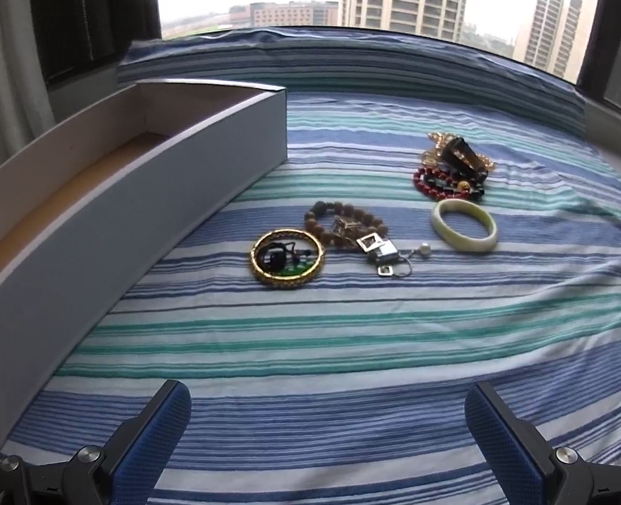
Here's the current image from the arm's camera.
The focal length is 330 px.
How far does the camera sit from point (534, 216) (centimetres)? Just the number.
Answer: 34.9
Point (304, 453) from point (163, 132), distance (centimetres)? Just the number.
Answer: 51.4
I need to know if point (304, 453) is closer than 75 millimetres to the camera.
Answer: No.
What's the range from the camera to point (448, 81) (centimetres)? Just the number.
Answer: 62.2
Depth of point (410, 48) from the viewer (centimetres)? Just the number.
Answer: 58.9
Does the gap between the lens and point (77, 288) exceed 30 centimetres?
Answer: No.
